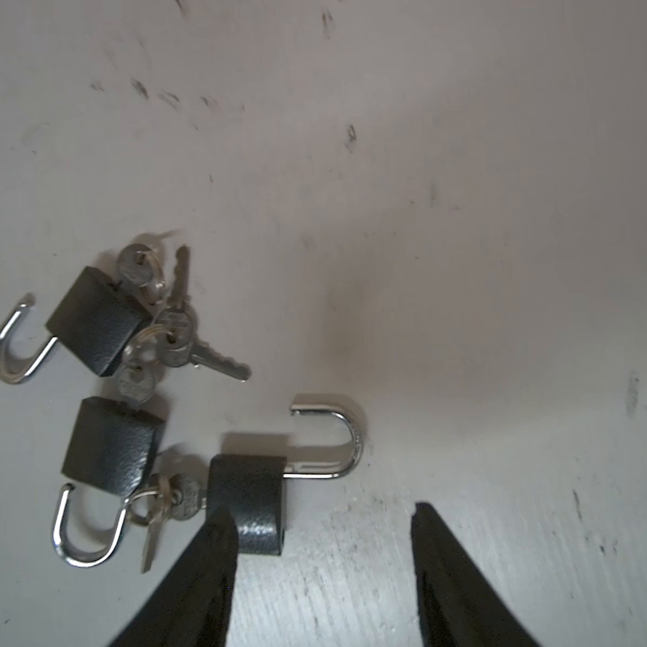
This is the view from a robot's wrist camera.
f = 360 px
If the robot kept only the right half of the image, would the key at [183, 500] still be visible?
A) yes
B) no
B

Counting pixel columns from the left edge, does the key at [183, 500] come after the middle column?
A) no
B) yes
A

